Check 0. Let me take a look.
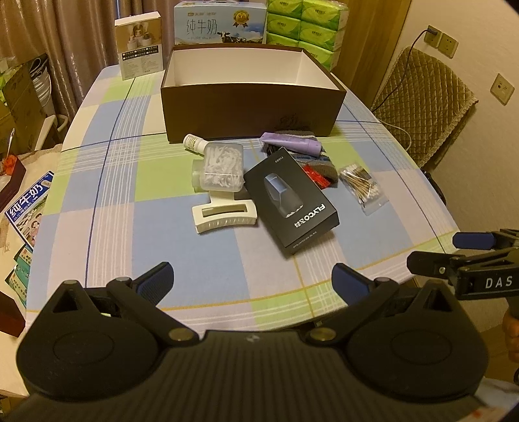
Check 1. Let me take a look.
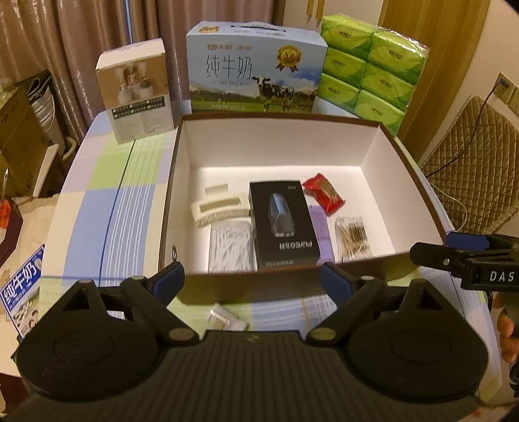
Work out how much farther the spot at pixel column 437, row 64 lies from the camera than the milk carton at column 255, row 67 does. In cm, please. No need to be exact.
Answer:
About 10 centimetres
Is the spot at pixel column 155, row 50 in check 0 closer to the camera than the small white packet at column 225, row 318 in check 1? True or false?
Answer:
False
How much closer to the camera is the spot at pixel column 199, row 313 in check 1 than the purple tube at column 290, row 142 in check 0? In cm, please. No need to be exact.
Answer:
13 centimetres
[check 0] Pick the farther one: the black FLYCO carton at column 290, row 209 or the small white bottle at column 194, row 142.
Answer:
The small white bottle
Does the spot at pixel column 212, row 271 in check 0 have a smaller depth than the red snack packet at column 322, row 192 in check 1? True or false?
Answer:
True
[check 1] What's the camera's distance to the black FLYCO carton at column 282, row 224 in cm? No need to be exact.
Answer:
About 31 centimetres
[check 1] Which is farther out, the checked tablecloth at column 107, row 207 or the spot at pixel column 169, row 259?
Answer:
The checked tablecloth at column 107, row 207
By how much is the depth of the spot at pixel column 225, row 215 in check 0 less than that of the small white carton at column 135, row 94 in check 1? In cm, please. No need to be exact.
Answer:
6 centimetres
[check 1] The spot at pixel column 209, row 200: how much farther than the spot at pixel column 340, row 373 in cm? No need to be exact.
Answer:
About 30 centimetres
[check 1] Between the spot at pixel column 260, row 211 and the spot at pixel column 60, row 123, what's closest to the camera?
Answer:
The spot at pixel column 260, row 211
